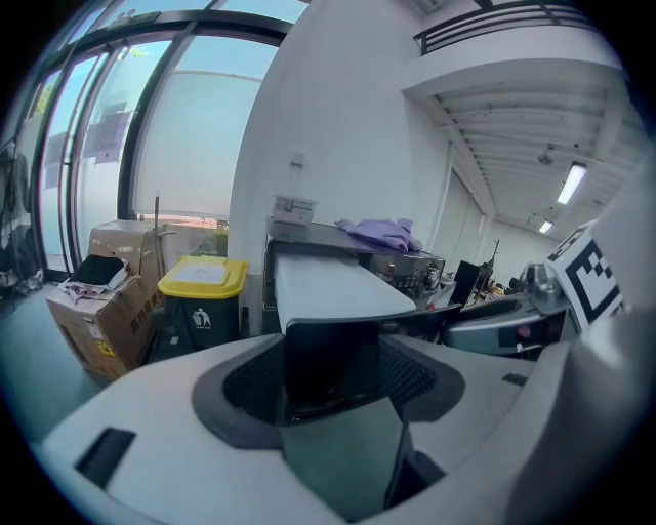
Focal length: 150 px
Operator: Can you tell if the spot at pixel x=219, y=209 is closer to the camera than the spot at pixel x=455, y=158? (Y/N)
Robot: Y
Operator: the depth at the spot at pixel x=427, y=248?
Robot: Approx. 1945 mm
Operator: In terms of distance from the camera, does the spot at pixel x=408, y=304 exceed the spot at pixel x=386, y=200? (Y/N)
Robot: N
